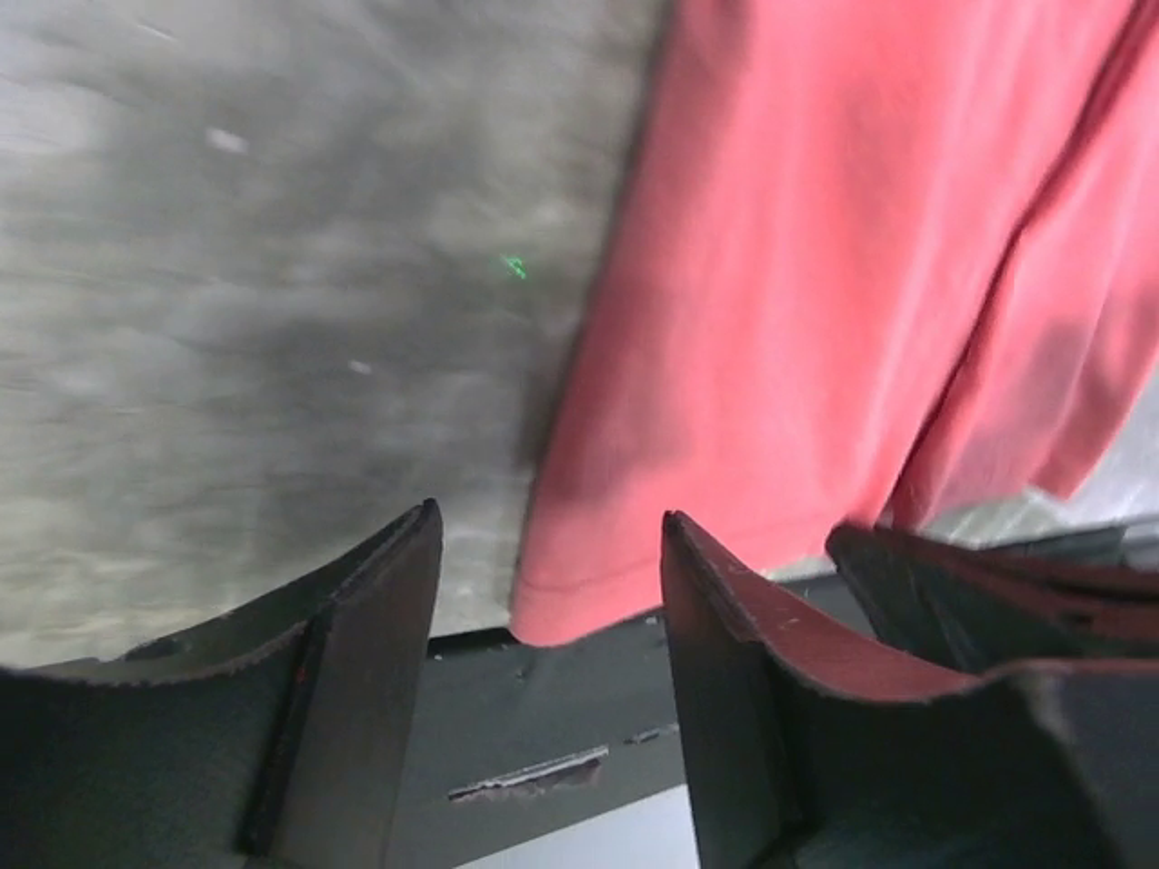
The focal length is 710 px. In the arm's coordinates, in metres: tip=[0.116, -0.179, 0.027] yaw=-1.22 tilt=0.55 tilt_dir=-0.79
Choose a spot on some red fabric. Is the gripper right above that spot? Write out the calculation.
Red fabric: pixel (875, 299)
Going straight down, the gripper lands at: (506, 464)
Error right in the image ≈ 0.101 m
Error up in the image ≈ 0.023 m
Image right, in the arm's axes = (cos(yaw), sin(yaw)) = (cos(-1.22), sin(-1.22)) = (0.344, -0.939)
Image up, in the arm's axes = (-sin(yaw), cos(yaw)) = (0.939, 0.344)
Move = error right · image right + error up · image up = 0.101 · (0.344, -0.939) + 0.023 · (0.939, 0.344) = (0.056, -0.087) m
Goal = tip + move = (0.116, -0.179) + (0.056, -0.087) = (0.172, -0.266) m
Distance to move = √(0.056² + (-0.087)²) = 0.103 m
Lined up (within 0.02 m)? 0.103 ≥ 0.02, so no
